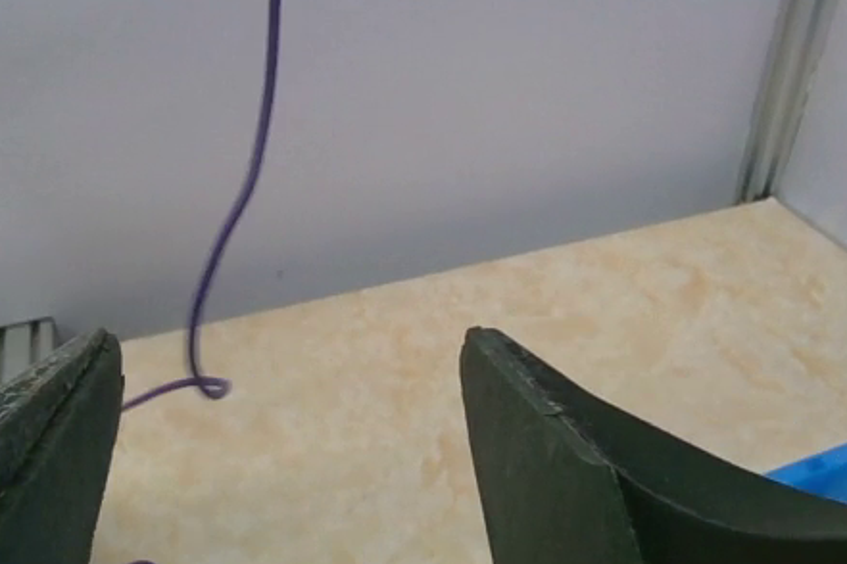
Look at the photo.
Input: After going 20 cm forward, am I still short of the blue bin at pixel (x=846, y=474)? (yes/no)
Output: no
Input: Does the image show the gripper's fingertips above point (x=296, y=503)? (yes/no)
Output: yes
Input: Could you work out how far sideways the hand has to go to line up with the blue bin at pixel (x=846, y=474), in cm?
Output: 28.4 to the right
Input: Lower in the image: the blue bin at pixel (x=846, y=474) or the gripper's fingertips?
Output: the blue bin at pixel (x=846, y=474)
